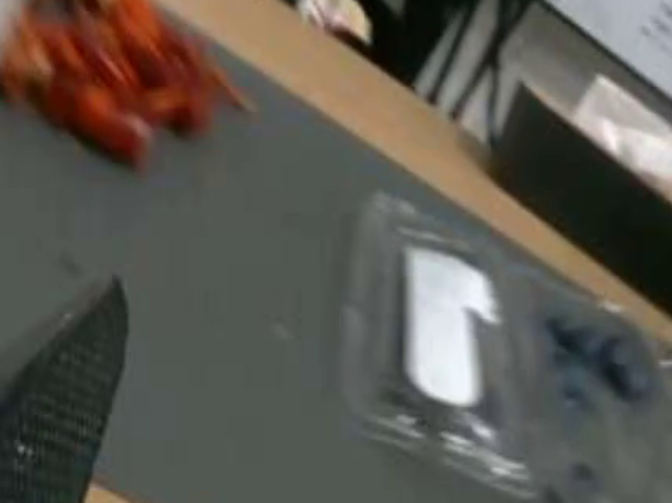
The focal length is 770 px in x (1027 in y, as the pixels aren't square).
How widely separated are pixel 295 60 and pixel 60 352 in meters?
0.60

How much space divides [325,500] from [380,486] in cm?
3.3

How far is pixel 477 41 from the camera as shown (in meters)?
2.79

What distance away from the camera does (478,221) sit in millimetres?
639

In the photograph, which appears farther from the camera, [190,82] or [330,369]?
[190,82]

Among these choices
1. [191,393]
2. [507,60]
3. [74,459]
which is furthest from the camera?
[507,60]

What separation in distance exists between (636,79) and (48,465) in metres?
2.98

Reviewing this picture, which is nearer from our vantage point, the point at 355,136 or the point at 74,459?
the point at 74,459

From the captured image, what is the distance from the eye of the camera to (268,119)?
544mm

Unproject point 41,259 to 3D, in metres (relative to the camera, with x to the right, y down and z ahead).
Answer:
(-0.115, 0.002, 0.309)

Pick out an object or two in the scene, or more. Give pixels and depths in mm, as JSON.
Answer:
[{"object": "takeout container", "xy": [565, 390], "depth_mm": 471}]

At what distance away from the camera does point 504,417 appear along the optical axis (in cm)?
39.6

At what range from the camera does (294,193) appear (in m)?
0.48

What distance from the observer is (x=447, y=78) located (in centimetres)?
283.6

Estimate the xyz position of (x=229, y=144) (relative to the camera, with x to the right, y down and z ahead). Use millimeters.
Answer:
(-65, -50, 478)

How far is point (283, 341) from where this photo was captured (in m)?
0.36

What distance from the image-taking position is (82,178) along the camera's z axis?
36.4 cm

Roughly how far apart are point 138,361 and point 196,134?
187 millimetres
